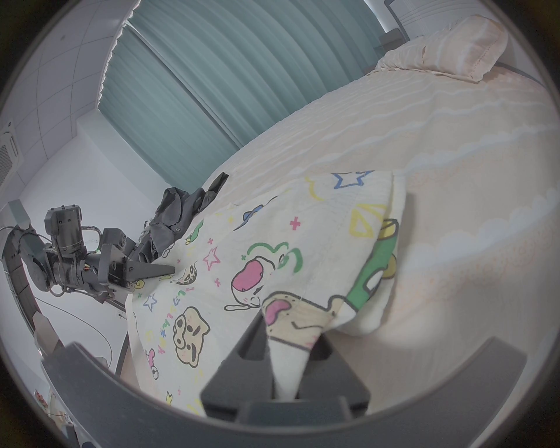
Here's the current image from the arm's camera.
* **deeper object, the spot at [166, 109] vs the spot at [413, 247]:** the spot at [166, 109]
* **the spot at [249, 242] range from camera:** 0.144 metres
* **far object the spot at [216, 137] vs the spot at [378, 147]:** the spot at [216, 137]
